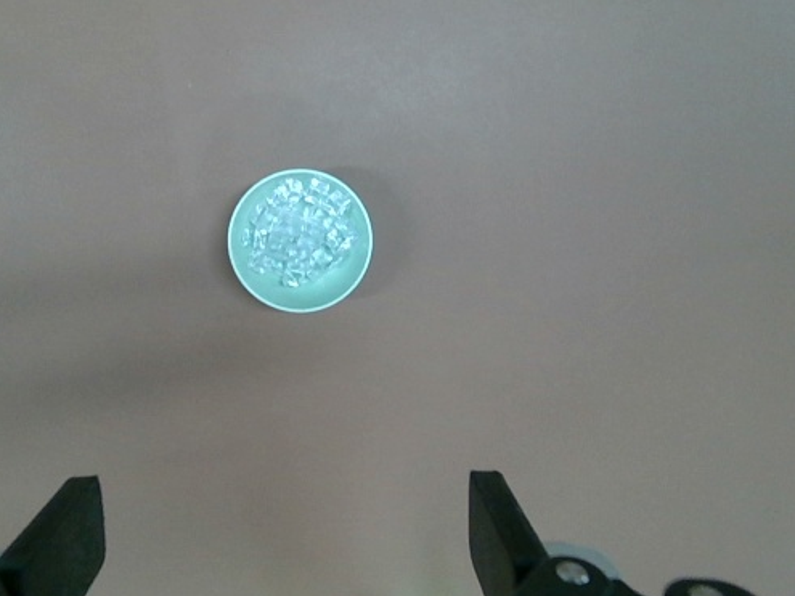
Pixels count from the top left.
### Is the pale green bowl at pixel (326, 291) at a distance of less than 0.2 meters from the tips of the gripper fingers? Reply YES or NO.
NO

